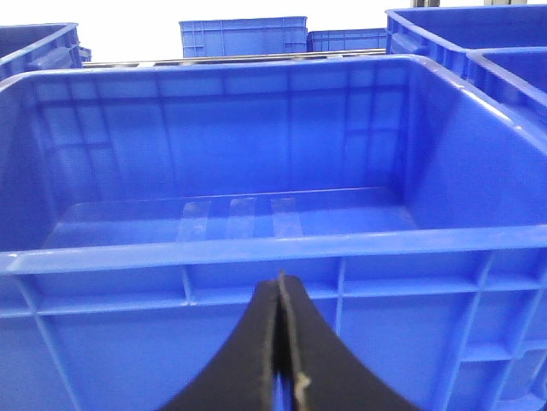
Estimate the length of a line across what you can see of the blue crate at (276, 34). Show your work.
Actual size ≈ 40.9 cm
Edge pixels: (182, 39), (306, 34)
Size in pixels = √((306 - 182)² + (39 - 34)²) = 124 px
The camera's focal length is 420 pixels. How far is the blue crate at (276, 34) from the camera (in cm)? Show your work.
Distance from the camera = focal length · actual size / size in pixels = 420 · 40.9 / 124 = 138.5 cm
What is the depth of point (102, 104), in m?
0.452
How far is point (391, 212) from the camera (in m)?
0.476
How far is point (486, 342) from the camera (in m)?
0.214
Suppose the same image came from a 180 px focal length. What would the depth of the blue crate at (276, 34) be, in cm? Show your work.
Distance from the camera = focal length · actual size / size in pixels = 180 · 40.9 / 124 = 59.4 cm
